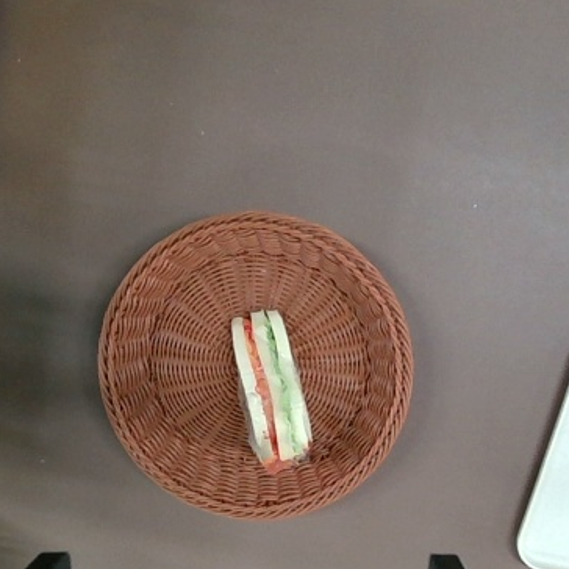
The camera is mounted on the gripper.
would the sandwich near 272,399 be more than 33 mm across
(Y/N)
Y
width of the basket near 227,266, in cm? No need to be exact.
29 cm or so.
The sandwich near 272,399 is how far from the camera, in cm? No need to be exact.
53 cm from the camera.
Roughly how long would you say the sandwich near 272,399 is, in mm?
Around 144 mm, longest side.
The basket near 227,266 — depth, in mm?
Roughly 586 mm.
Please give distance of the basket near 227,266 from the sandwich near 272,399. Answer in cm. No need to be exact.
Somewhere around 15 cm.
